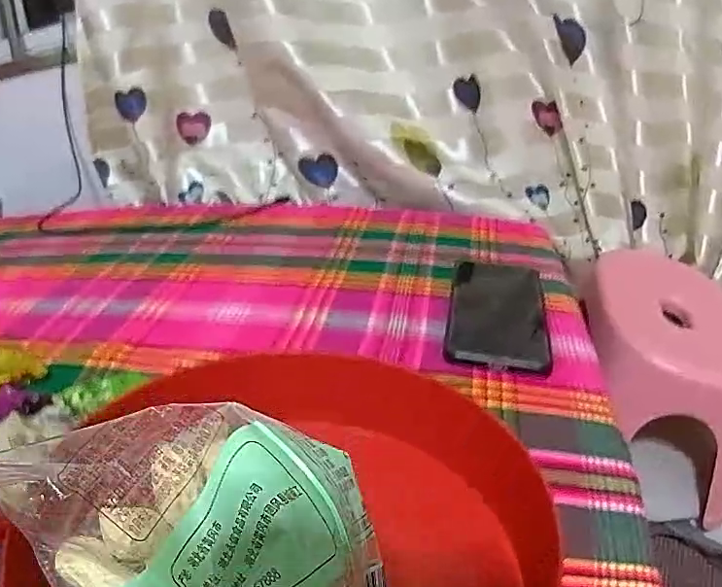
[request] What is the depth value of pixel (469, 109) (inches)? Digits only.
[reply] 27.4
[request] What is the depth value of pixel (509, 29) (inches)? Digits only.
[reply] 25.9
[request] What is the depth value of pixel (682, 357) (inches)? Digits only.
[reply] 20.9
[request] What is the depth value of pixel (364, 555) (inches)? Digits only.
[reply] 4.2
